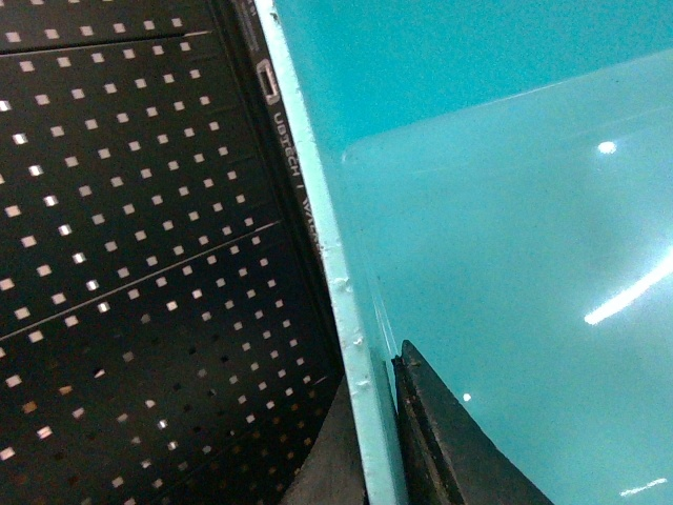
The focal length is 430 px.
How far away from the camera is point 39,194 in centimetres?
44.4

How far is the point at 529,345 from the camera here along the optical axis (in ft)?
0.55

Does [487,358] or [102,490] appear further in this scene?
[102,490]

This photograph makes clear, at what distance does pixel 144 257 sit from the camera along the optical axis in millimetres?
531

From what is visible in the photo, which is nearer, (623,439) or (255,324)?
(623,439)

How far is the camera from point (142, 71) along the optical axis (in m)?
0.52

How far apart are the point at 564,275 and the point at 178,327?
0.53 meters

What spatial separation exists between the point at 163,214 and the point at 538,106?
0.47m

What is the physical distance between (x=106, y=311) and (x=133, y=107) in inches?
9.84

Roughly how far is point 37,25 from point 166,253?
0.886ft

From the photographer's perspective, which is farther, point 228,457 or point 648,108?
point 228,457

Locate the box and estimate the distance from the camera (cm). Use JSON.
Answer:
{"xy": [505, 210], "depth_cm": 17.6}

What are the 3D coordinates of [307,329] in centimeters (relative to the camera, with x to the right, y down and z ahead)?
(-6.2, 10.7, 67.7)

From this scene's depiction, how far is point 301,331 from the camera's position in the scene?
67.7 centimetres

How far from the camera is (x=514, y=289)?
17.0cm

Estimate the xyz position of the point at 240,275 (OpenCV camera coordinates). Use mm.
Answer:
(-153, 18, 616)

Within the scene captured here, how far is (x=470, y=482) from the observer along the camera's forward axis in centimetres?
6.4

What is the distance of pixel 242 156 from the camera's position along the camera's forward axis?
1.961 feet
